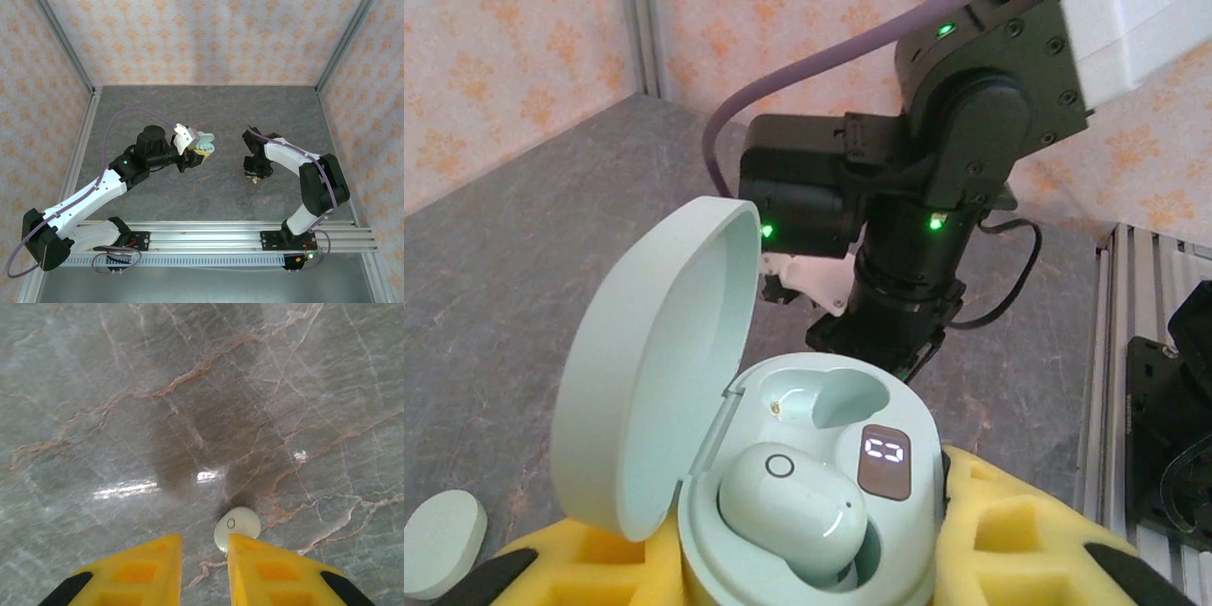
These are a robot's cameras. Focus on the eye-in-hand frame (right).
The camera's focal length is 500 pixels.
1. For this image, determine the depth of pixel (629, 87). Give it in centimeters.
78.9 centimeters
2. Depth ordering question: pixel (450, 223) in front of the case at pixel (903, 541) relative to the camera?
no
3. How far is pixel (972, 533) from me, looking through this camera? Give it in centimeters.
6.3 centimeters
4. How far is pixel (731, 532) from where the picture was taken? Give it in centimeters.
6.6 centimeters
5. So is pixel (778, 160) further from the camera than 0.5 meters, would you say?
no
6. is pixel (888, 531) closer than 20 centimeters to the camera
yes
